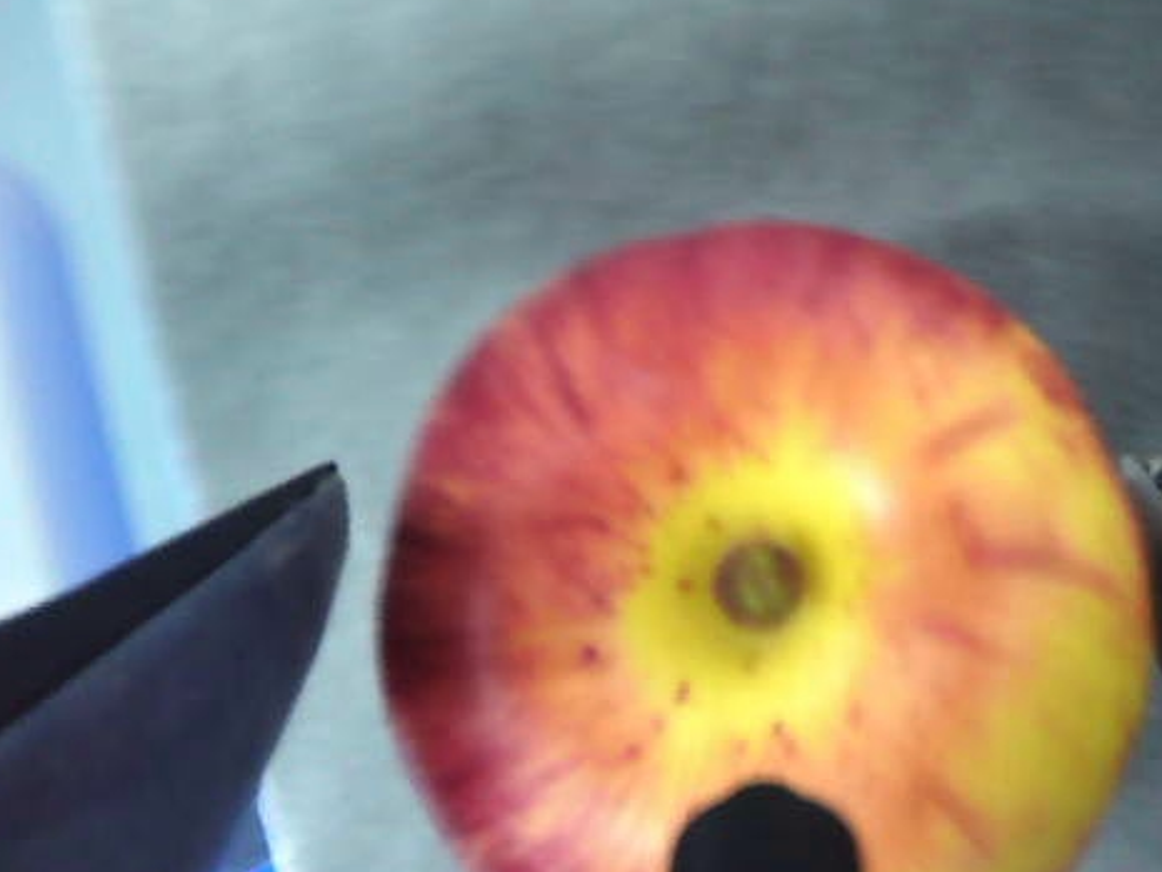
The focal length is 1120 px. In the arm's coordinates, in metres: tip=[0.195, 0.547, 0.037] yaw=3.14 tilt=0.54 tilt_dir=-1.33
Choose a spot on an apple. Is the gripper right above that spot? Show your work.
Apple: at (765, 510)
Where the gripper would land: (748, 493)
Offset right in the picture ≈ 0.007 m
Offset up in the picture ≈ 0.000 m
Picture right, in the arm's axes = (cos(yaw), sin(yaw)) = (cos(3.14), sin(3.14)) = (-1.000, 0.002)
Picture up, in the arm's axes = (-sin(yaw), cos(yaw)) = (-0.002, -1.000)
Move = offset right × picture right + offset up × picture up = 0.007 × (-1.000, 0.002) + 0.000 × (-0.002, -1.000) = (-0.007, 0.000) m
Target = tip + move = (0.195, 0.547) + (-0.007, 0.000) = (0.188, 0.547) m
Length of the move = √((-0.007)² + 0.000²) = 0.007 m
Lined up (within 0.02 m)? 0.007 < 0.02, so yes
